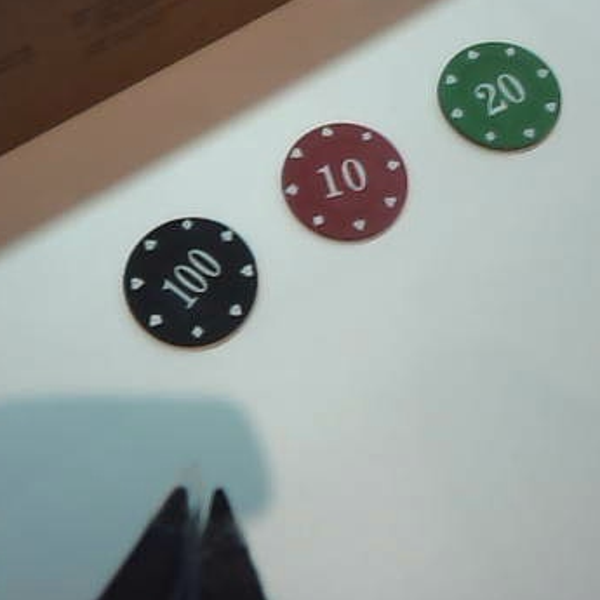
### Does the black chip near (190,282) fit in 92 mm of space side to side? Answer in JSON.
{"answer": true}

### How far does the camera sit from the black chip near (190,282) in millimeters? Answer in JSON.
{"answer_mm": 226}

